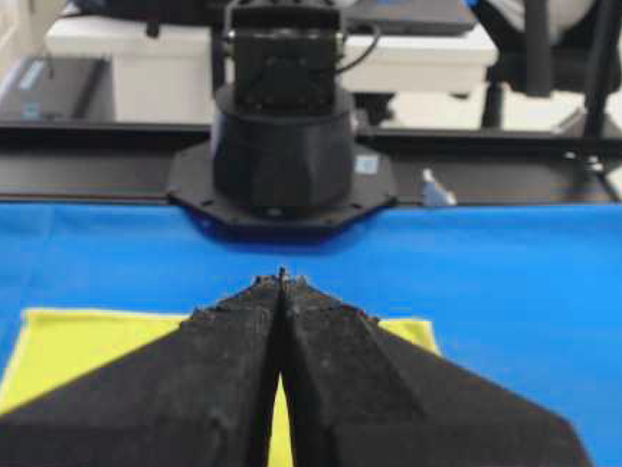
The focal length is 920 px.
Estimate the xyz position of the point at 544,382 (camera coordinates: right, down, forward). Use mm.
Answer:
(156, 100, 618)

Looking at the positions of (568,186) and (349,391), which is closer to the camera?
(349,391)

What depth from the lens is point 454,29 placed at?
1.42 meters

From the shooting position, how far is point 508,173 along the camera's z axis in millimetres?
905

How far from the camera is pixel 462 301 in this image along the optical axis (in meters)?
0.70

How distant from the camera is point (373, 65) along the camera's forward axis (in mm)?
1394

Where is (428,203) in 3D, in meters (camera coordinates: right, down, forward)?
(0.104, -0.026, 0.820)

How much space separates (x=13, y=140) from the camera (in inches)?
36.82

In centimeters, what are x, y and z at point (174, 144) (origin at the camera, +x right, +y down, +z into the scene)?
(-13.9, -9.1, 93.8)

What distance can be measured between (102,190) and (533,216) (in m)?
0.39

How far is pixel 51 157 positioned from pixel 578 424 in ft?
1.89

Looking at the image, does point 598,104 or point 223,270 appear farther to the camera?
point 598,104

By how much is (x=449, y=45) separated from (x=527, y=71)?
583mm

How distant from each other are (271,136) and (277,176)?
3.6 cm

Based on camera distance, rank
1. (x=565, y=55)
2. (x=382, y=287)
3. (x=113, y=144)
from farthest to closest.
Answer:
(x=565, y=55)
(x=113, y=144)
(x=382, y=287)

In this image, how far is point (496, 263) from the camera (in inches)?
29.63

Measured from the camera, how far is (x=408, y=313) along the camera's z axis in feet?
2.25

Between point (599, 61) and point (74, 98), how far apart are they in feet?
2.79

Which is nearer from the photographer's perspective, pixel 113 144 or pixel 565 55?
pixel 113 144

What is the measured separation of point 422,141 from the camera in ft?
3.12

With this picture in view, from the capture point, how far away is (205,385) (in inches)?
3.66

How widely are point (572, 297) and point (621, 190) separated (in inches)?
8.22

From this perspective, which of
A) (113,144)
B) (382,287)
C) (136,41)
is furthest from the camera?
(136,41)
